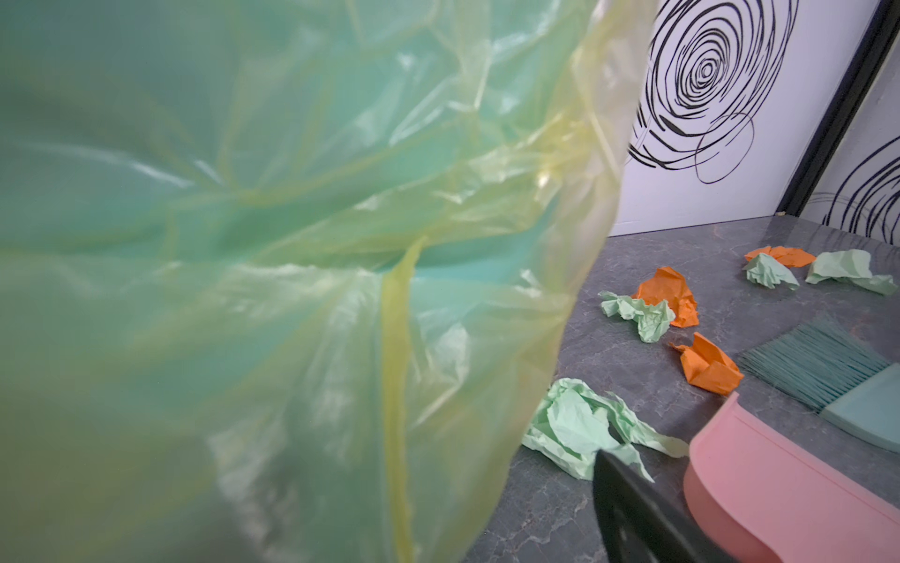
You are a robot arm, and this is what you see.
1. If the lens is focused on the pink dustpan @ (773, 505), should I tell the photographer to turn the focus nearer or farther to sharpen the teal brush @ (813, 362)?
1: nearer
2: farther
2
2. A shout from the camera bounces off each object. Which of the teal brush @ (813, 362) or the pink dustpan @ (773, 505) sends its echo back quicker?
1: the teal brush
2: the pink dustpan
2
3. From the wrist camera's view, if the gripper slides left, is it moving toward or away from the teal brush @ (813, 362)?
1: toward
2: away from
2
